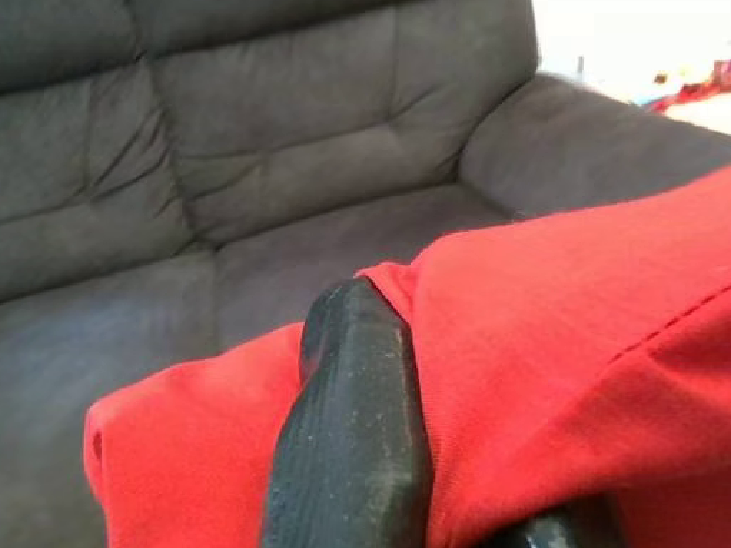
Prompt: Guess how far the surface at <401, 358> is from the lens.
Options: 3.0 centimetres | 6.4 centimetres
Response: 6.4 centimetres

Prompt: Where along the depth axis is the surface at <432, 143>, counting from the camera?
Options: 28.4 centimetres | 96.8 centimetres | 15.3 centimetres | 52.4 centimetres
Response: 96.8 centimetres

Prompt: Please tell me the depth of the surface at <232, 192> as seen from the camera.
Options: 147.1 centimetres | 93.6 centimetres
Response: 93.6 centimetres

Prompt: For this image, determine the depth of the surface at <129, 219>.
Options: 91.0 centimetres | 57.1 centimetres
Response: 91.0 centimetres

